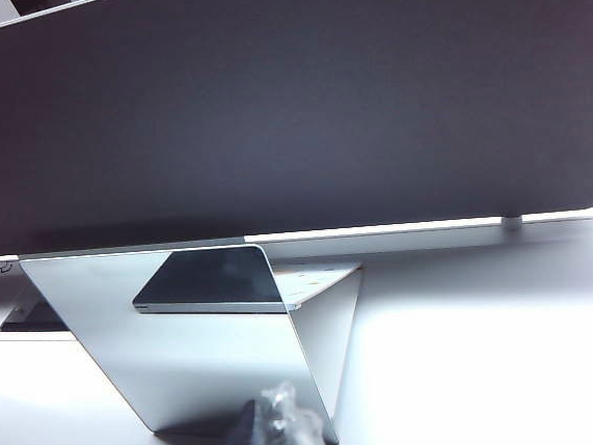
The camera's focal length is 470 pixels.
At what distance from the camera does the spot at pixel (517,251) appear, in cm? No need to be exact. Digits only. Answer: 54
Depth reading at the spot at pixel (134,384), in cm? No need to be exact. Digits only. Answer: 43
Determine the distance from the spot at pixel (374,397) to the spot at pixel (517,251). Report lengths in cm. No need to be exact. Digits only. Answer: 24
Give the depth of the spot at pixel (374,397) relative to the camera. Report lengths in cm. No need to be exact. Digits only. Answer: 45
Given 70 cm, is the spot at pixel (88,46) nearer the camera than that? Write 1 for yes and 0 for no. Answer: 1
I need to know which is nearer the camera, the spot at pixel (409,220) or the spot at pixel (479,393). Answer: spot at pixel (479,393)
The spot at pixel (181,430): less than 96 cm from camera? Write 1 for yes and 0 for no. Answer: 1
